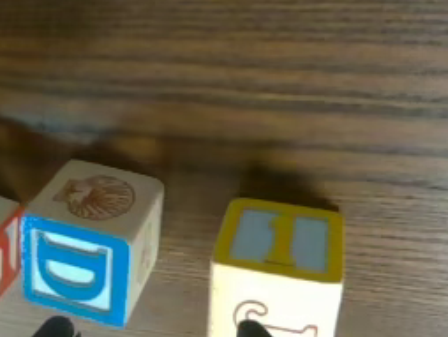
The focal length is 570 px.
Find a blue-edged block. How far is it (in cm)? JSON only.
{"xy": [74, 260], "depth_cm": 14.4}
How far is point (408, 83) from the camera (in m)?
0.132
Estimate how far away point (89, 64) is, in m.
0.154
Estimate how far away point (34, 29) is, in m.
0.155
